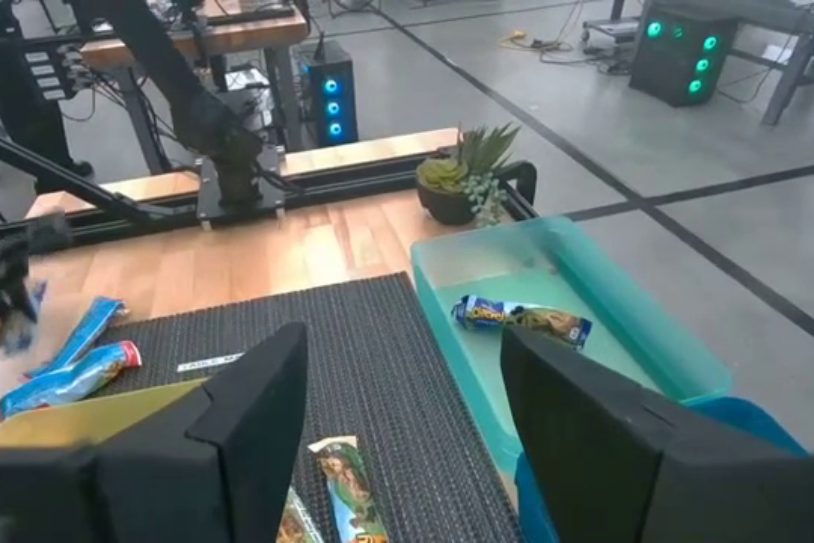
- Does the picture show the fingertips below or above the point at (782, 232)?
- The fingertips appear below the point at (782, 232) in the picture.
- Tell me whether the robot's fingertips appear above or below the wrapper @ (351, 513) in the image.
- The robot's fingertips appear above the wrapper @ (351, 513) in the image.
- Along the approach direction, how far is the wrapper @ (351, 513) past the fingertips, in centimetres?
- Roughly 16.8 centimetres ahead of the tips.
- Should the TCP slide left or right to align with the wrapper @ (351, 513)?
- Left, I think.
